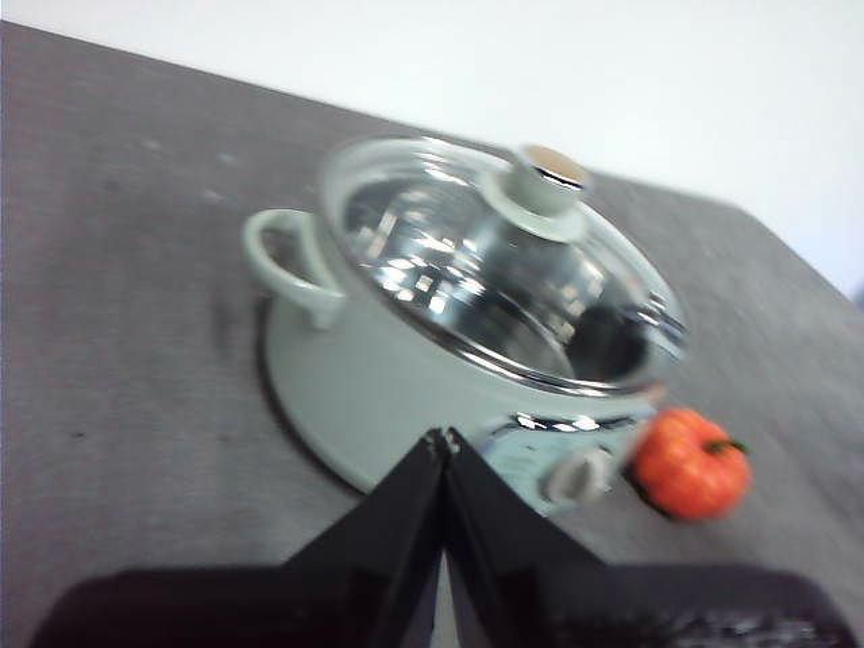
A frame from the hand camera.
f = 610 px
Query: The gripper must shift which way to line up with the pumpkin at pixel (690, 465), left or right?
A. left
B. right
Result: B
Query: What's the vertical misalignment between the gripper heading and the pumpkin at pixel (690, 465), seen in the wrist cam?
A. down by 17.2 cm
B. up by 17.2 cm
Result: A
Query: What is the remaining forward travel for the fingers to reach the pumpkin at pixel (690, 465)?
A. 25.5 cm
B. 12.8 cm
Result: A
